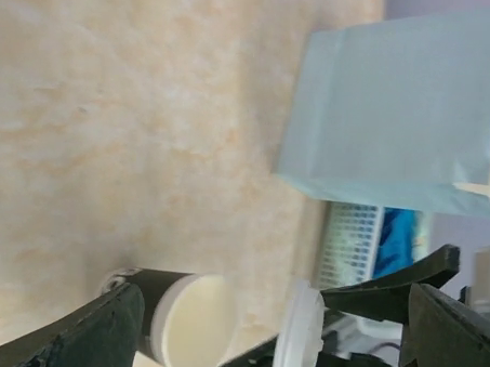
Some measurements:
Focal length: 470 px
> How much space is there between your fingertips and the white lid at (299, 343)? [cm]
About 17.6 cm.
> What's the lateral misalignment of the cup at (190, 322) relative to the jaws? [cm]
6.4 cm left.
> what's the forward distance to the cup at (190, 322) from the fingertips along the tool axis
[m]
About 0.099 m.
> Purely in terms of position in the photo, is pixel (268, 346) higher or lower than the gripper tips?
Lower.
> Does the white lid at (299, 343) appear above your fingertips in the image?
No.
